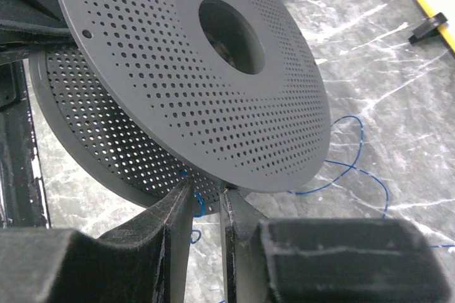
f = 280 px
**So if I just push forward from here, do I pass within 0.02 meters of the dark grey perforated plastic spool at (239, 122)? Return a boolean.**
False

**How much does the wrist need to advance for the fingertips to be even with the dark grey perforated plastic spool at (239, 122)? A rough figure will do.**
I'd say 2 centimeters.

